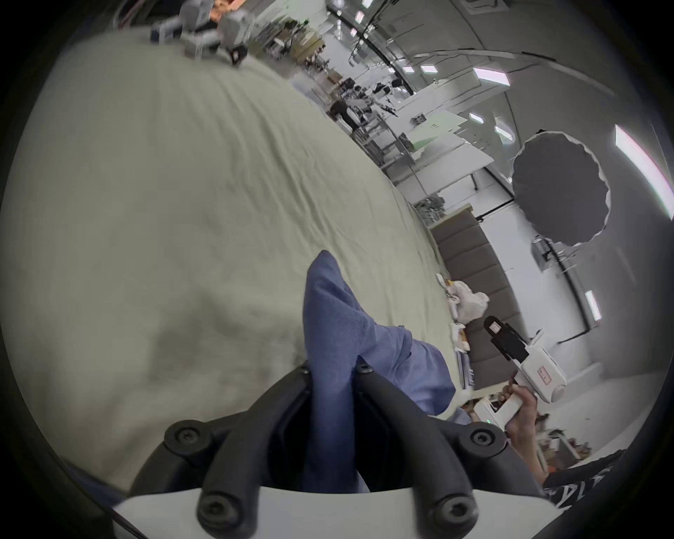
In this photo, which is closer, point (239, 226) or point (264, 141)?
point (239, 226)

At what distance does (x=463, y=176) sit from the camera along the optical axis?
2274mm

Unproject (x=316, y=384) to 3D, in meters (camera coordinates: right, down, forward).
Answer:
(-0.009, 0.052, 0.081)

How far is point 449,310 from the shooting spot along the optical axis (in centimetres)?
82.3

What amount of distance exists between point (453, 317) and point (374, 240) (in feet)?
2.277

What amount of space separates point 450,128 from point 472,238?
3.186 metres

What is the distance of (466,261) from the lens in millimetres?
1077

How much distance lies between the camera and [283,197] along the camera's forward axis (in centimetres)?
25.6

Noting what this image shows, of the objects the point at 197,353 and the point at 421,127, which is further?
the point at 421,127

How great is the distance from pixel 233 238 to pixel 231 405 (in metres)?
0.144

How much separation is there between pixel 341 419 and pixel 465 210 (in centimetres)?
153.9

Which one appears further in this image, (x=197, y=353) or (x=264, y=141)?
(x=264, y=141)

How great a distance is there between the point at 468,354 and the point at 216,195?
119.2cm

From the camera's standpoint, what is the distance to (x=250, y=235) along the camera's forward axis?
0.190 meters

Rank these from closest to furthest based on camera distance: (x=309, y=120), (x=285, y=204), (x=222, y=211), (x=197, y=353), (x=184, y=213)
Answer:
(x=197, y=353) < (x=184, y=213) < (x=222, y=211) < (x=285, y=204) < (x=309, y=120)

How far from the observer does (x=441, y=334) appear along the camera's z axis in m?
0.572

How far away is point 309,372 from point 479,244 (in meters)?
1.340

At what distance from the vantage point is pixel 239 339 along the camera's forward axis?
14.0 centimetres

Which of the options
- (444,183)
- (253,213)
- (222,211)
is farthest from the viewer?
(444,183)

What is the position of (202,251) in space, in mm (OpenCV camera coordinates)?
(-114, -16, 143)

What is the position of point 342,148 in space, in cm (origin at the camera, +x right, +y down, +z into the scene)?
(1.9, -42.6, 61.7)

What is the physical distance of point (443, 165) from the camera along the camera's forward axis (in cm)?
273.4

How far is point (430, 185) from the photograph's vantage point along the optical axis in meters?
2.714
